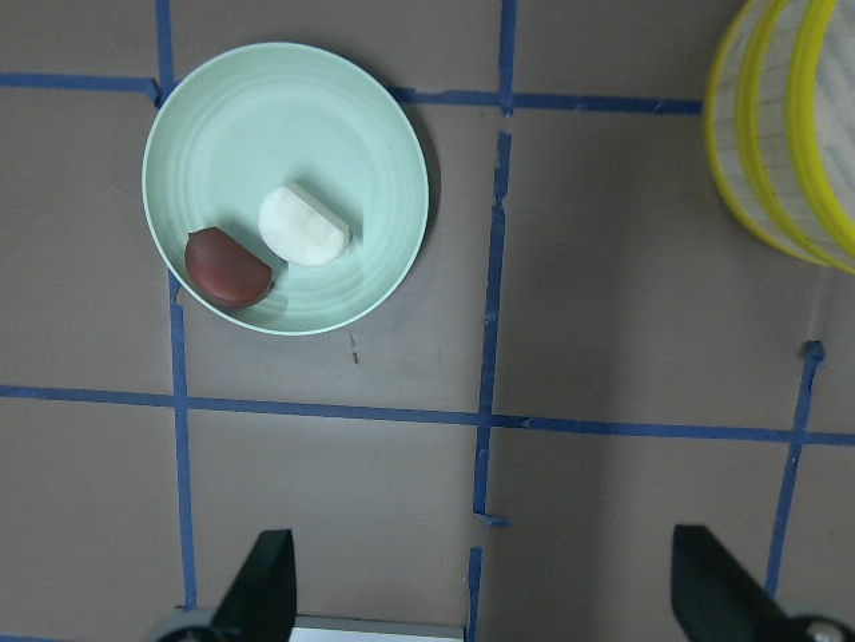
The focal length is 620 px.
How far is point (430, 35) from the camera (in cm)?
42.4
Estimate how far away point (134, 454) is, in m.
0.50
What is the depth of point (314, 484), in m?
0.50
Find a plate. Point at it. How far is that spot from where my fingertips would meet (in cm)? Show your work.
Where the fingertips would meet: at (479, 545), depth ≈ 16.0 cm
Plate: at (271, 114), depth ≈ 43.6 cm
Ahead = object depth - fingertip depth = 43.6 - 16.0 = 27.6 cm
Right of the fingertips ≈ -12.4 cm
Down from the fingertips ≈ -20.5 cm
Total distance = √(ahead² + right² + down²) = √(27.6² + (-12.4)² + (-20.5)²) = 36.5 cm
